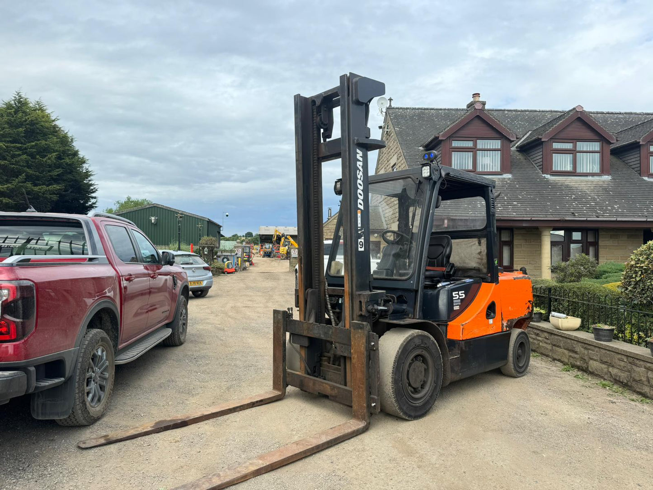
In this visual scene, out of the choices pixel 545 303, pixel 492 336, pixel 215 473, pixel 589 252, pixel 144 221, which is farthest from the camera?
pixel 144 221

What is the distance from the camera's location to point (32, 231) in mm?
4773

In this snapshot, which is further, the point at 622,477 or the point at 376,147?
the point at 376,147

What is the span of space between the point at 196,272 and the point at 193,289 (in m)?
0.59

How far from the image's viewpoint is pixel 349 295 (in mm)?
4355

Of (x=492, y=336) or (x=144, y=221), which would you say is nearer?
(x=492, y=336)

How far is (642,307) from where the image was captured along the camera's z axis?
6.47 metres

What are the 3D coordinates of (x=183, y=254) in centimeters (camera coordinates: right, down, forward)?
(-486, 31, 1562)

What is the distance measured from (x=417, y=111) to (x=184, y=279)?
52.8 feet

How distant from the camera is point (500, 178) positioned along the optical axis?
1677cm

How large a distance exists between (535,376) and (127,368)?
18.7ft

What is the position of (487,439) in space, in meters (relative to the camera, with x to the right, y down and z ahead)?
(1.43, 1.73, 4.09)

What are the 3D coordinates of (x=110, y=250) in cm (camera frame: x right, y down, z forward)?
(-238, 6, 509)

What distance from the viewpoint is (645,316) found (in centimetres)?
614

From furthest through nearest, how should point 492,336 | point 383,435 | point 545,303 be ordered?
point 545,303 → point 492,336 → point 383,435

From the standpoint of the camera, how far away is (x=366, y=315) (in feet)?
14.4

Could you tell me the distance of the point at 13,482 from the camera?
10.6 feet

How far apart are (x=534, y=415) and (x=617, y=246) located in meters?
13.9

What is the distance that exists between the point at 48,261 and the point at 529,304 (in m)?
5.95

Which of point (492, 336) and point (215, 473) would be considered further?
point (492, 336)

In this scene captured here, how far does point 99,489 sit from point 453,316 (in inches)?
141

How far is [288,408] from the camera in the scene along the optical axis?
4.69 meters

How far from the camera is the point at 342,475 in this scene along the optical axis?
3357 millimetres
